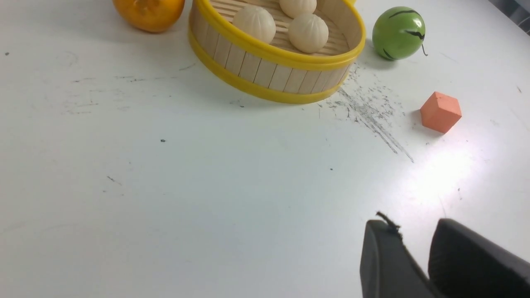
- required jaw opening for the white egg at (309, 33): 4.7 cm
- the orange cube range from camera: 48.7 cm
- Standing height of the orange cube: 3.5 cm
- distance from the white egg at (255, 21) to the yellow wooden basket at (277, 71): 7.1 cm
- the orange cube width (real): 4.9 cm
